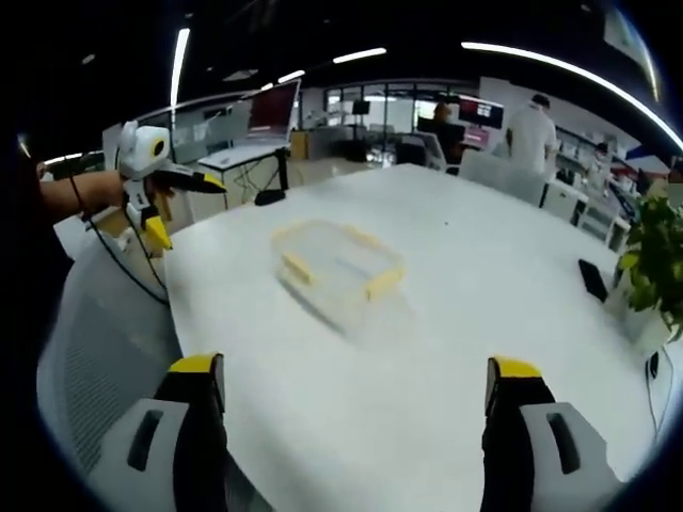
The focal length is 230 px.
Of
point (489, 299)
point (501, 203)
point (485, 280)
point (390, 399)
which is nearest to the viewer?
point (390, 399)

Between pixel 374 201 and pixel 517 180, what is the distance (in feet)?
2.501

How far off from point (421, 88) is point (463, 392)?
17.532 ft

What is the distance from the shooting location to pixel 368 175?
877mm

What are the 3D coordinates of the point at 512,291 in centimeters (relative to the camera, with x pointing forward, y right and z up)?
(31.8, 28.2, -5.6)

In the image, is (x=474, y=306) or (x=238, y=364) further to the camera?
(x=474, y=306)

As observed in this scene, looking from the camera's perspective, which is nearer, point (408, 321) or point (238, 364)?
point (238, 364)

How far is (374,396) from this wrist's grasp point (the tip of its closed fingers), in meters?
0.112

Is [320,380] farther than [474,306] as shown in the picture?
No

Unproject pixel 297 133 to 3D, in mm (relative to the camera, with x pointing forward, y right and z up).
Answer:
(4430, -1206, 2829)

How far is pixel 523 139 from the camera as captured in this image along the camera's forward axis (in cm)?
158.3

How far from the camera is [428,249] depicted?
1.387 feet

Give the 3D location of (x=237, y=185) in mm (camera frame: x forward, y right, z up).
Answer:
(1017, -584, 384)

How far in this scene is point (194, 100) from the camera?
318.9 cm

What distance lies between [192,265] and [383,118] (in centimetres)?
518.1

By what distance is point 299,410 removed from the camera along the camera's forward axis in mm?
185

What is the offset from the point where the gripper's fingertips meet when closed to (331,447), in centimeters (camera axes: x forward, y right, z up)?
(2.7, -2.9, -11.8)

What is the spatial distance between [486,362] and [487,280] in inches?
6.72

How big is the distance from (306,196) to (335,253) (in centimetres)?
32.8

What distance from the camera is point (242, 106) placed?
3829 millimetres

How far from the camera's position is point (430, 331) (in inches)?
10.51

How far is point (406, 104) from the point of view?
3.968 m

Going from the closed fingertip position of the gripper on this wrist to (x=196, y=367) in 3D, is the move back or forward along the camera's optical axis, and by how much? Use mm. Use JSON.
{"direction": "back", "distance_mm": 50}

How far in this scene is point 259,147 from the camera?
2.291 feet

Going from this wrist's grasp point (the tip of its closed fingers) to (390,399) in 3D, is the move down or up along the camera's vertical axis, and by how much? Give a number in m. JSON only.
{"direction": "down", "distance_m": 0.087}

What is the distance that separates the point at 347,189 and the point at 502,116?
319.8cm

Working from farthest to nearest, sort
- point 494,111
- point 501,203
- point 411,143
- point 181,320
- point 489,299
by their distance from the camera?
point 411,143 → point 494,111 → point 501,203 → point 489,299 → point 181,320
